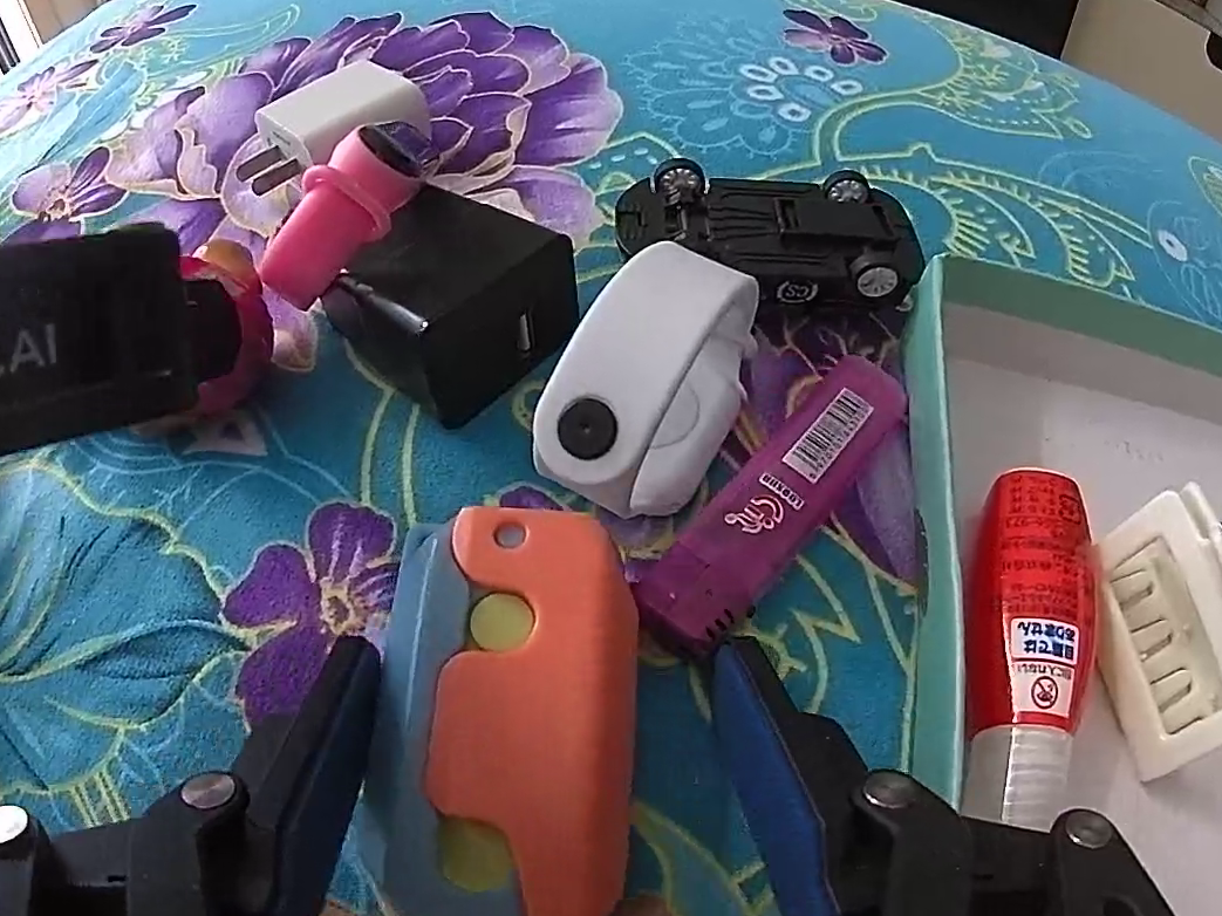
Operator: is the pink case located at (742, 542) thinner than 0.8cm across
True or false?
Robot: false
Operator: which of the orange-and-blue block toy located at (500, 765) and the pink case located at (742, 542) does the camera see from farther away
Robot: pink case
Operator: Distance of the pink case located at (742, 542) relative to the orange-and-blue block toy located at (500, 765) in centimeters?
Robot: 6.1
